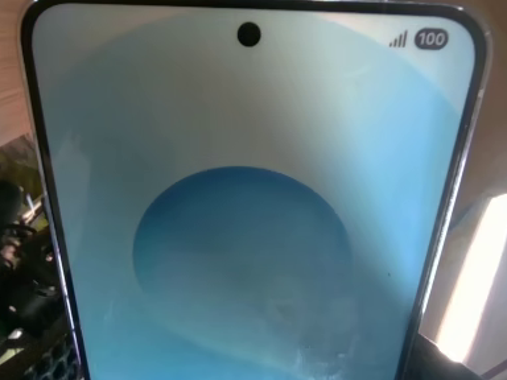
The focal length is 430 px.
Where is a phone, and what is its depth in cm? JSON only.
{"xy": [254, 118], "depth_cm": 7.1}
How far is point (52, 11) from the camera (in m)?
0.065
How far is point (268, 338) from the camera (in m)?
0.088
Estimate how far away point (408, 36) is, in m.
0.066
